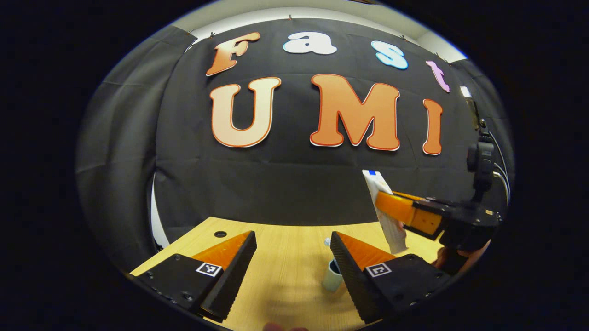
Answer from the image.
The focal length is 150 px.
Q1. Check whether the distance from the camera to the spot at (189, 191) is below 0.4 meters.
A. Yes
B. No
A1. B. No

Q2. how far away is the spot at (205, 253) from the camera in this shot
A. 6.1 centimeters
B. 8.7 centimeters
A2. B. 8.7 centimeters

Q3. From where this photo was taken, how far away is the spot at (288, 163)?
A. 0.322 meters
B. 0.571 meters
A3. B. 0.571 meters

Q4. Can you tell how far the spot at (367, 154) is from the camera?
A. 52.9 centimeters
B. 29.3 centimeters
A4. A. 52.9 centimeters

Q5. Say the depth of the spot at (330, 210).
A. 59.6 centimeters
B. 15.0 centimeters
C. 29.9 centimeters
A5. A. 59.6 centimeters

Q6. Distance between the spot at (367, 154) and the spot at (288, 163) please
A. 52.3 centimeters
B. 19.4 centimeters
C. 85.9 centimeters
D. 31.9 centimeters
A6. D. 31.9 centimeters

